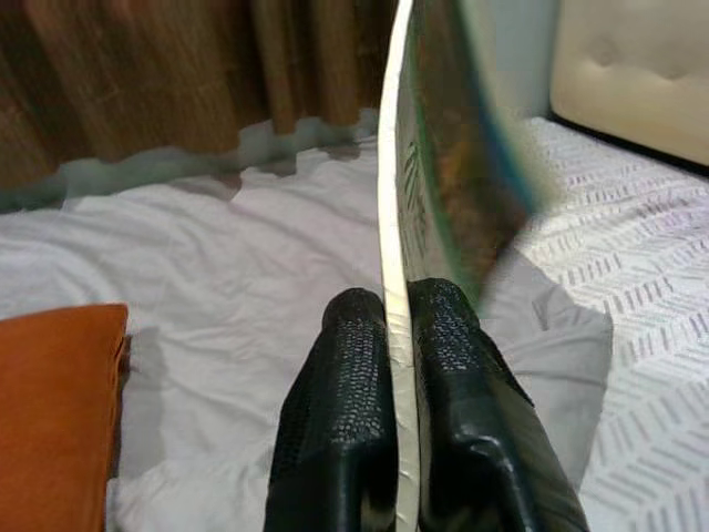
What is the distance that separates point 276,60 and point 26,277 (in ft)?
1.828

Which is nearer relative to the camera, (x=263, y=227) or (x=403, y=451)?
(x=403, y=451)

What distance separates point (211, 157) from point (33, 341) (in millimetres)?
573

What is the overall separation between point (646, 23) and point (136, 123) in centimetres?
97.9

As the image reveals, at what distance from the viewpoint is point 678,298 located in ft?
1.810

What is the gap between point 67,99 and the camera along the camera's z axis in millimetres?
817

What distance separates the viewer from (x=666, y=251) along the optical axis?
0.629 metres

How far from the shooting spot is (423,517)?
0.067m

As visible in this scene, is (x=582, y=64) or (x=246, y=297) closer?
(x=246, y=297)

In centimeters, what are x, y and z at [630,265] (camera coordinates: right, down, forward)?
(37.9, 0.1, 61.3)

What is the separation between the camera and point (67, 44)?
761mm

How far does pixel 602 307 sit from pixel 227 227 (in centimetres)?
59.5

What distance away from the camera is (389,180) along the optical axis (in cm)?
9.3

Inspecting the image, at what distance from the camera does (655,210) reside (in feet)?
2.364

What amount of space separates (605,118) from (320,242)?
0.682m

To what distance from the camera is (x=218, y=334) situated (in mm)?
578

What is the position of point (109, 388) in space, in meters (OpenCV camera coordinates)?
(-0.243, 0.122, 0.441)

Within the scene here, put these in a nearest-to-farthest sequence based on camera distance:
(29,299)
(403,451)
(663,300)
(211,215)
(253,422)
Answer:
1. (403,451)
2. (253,422)
3. (663,300)
4. (29,299)
5. (211,215)

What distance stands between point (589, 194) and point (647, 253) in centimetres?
18.9

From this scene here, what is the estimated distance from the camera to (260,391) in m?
0.487

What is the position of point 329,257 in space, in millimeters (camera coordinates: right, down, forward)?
(-40, -11, 685)

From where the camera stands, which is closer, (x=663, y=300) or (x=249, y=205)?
(x=663, y=300)

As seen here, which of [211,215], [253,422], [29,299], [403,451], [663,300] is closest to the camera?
[403,451]
